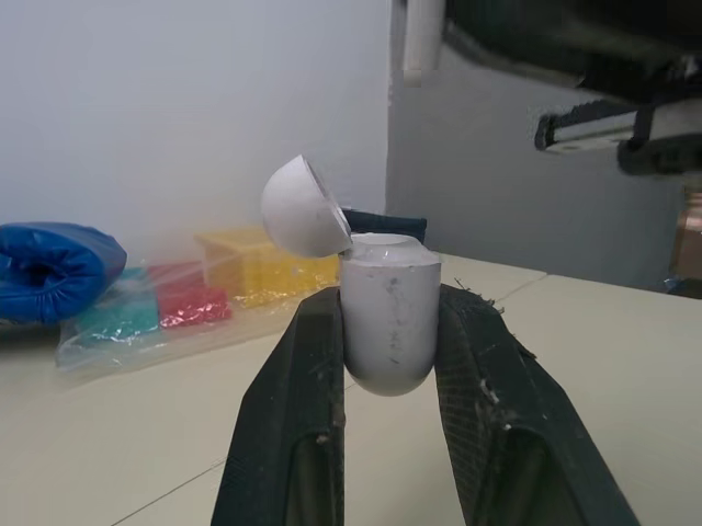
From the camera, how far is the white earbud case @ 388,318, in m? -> 0.080m or so.
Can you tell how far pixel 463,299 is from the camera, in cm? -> I'd estimate 8.4cm.
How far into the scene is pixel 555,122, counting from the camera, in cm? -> Somewhere near 13.5cm.
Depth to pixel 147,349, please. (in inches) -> About 14.6in.
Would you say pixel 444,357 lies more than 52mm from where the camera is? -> Yes
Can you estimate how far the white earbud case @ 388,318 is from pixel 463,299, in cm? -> It comes to 1.6cm.
